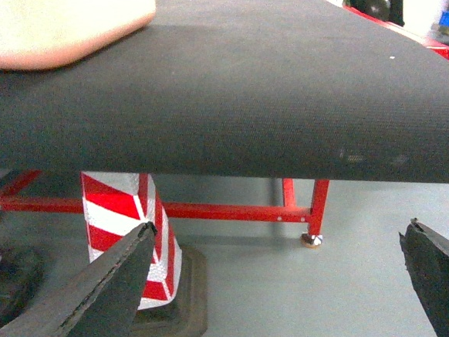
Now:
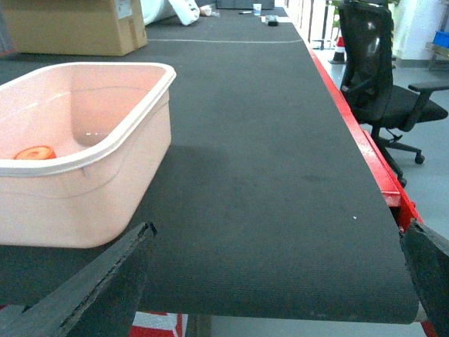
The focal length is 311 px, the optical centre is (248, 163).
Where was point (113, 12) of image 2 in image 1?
out of view
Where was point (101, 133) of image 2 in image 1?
hidden
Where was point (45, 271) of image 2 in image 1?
out of view
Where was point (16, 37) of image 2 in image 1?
out of view
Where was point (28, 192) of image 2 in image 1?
out of view
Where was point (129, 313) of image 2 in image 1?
on the gripper
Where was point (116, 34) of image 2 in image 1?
out of view
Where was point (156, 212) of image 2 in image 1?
[126, 53]
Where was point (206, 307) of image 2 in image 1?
[187, 137]
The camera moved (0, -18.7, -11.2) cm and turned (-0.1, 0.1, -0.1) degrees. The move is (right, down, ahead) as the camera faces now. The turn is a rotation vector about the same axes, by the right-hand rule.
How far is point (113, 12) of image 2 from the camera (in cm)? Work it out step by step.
Same point in image 1: out of view, so can't triangulate
Estimated depth ≈ 113.4 cm
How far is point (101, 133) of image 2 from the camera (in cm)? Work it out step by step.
Same point in image 1: hidden, so can't triangulate
Estimated depth ≈ 58.3 cm
